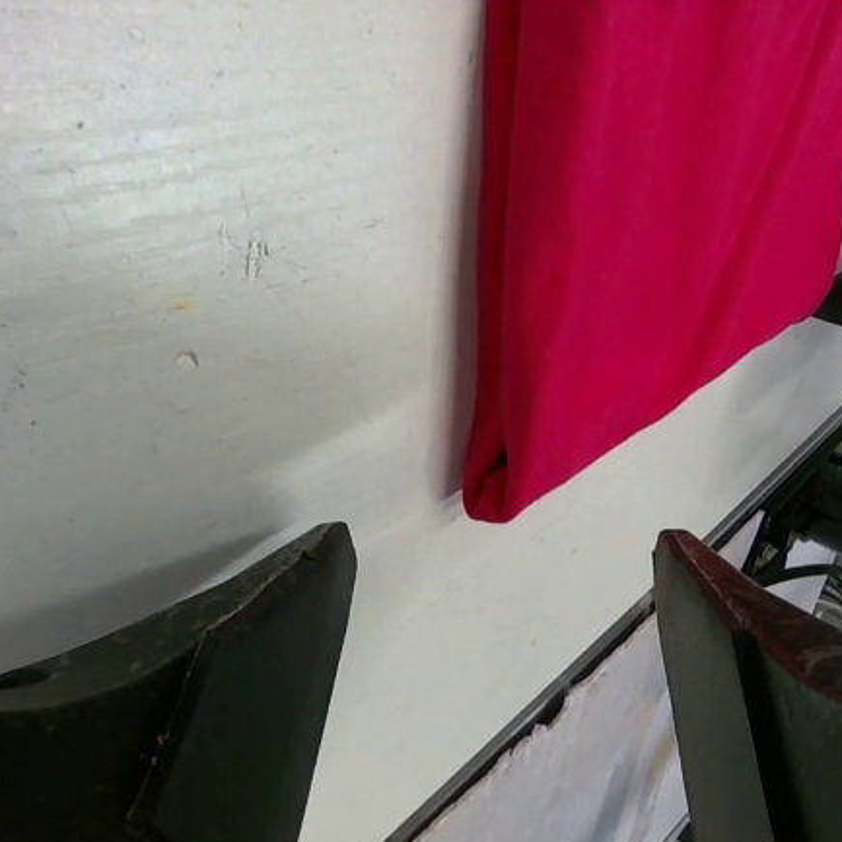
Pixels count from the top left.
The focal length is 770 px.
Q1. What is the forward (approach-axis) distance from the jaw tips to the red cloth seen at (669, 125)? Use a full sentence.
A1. The along-axis distance from the fingertips to the red cloth seen at (669, 125) works out to 9.9 centimeters.

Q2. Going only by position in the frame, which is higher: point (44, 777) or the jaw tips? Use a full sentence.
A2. The jaw tips are higher in the frame.

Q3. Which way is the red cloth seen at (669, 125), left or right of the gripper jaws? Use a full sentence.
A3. Relative to my fingers, the red cloth seen at (669, 125) is on my right.

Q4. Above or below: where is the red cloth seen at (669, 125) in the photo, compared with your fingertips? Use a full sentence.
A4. The red cloth seen at (669, 125) appears above the fingertips in the photo.

